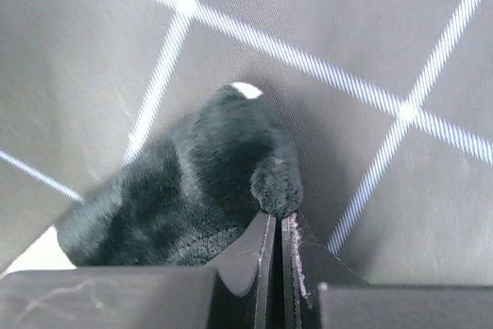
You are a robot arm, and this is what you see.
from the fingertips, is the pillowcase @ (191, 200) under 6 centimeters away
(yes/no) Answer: Yes.
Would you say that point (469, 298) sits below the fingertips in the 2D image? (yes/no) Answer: Yes.
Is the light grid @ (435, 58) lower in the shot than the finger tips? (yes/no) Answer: No.
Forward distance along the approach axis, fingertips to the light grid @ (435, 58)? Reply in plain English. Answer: The along-axis distance from the fingertips to the light grid @ (435, 58) works out to 1.8 inches.
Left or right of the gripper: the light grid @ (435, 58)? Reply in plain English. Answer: The side of the gripper that the light grid @ (435, 58) is on is the right.
